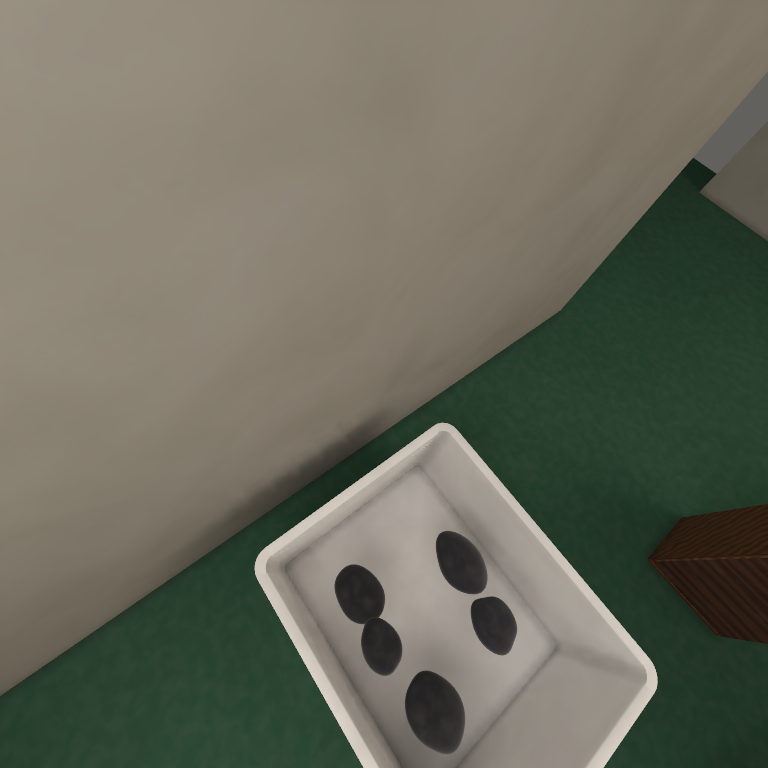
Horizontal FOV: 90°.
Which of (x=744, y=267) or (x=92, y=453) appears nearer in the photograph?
(x=92, y=453)

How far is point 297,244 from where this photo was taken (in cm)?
50.2

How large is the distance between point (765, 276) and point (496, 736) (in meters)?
3.271

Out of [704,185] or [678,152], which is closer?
[678,152]

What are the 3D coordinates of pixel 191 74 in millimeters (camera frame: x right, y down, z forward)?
(-148, -238, 292)

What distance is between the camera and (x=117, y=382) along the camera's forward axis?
49.2 centimetres

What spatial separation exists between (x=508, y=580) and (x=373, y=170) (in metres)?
1.600

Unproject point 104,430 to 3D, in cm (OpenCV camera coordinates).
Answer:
(-40.3, 6.7, 54.8)

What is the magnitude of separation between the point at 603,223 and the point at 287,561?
1714mm

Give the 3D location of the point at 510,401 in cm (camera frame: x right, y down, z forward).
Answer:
(64.9, 9.0, 195.0)

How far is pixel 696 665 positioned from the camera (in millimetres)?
1517

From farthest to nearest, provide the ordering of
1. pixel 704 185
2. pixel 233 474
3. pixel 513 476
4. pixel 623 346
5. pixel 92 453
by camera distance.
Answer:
pixel 704 185 → pixel 623 346 → pixel 513 476 → pixel 233 474 → pixel 92 453

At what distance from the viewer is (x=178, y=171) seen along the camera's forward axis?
34.0cm

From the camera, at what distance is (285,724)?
1288mm

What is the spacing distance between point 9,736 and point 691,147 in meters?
2.959

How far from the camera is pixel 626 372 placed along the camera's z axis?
6.959 feet

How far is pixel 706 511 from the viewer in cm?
181.2

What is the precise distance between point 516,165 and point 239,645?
5.521 ft

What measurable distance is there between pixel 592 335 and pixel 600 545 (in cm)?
115.7

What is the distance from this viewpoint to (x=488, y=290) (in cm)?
114.1

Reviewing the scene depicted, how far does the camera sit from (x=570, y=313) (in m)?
2.265

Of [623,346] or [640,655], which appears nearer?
[640,655]

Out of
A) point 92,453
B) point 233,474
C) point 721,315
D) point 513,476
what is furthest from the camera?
point 721,315
